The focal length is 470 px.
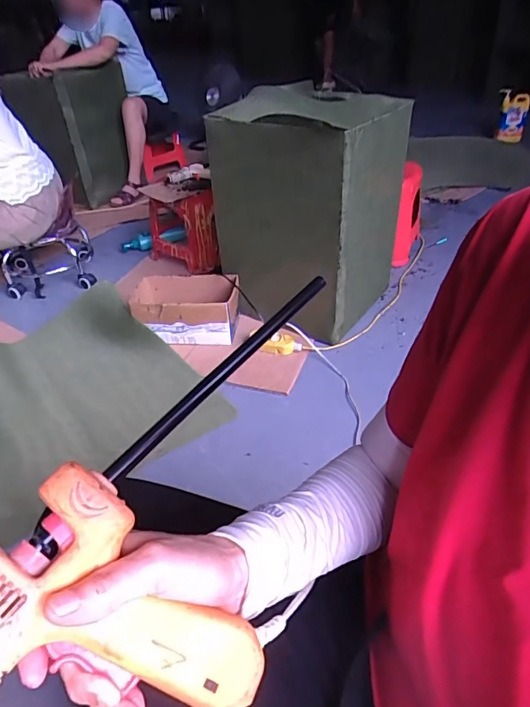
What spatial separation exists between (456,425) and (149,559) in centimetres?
19.9

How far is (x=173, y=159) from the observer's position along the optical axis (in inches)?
104.22

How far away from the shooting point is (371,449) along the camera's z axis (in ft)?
1.41

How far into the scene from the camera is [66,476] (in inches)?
9.78

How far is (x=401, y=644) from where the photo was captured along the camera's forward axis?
327 mm

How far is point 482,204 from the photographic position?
6.913ft

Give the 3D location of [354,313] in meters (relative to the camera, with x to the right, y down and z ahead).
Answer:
(0.259, -0.115, 1.374)

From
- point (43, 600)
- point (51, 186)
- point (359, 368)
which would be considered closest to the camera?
point (43, 600)

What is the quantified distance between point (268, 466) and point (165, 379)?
39.3 centimetres

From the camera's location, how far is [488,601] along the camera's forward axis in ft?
0.84

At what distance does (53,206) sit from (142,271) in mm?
355

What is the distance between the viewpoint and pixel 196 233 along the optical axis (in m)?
1.63

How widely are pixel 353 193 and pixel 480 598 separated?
96.1cm

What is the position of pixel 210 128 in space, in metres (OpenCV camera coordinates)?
(-0.129, -0.532, 1.118)

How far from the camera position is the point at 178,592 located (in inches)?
9.96

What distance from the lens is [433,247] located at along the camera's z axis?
1754 mm

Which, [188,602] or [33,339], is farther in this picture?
[33,339]

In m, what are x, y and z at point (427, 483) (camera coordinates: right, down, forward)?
(0.109, 0.087, 0.318)

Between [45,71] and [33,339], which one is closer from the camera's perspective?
[33,339]

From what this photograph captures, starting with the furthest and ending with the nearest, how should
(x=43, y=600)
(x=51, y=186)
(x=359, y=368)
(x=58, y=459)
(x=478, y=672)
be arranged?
(x=51, y=186)
(x=359, y=368)
(x=58, y=459)
(x=478, y=672)
(x=43, y=600)

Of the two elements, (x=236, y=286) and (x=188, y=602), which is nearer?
(x=188, y=602)

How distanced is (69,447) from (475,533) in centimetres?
100.3

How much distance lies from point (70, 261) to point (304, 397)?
108.5cm
